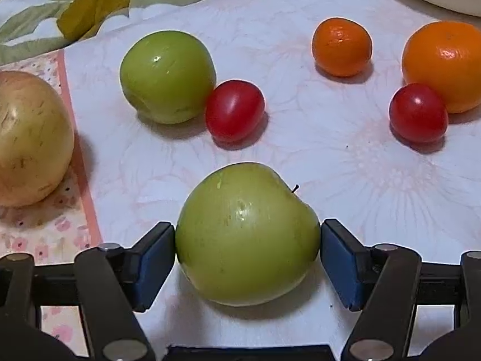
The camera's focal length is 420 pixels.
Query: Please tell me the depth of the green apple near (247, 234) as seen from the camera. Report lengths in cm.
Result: 13.2 centimeters.
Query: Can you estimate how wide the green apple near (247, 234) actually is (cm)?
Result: 5.0 centimeters.
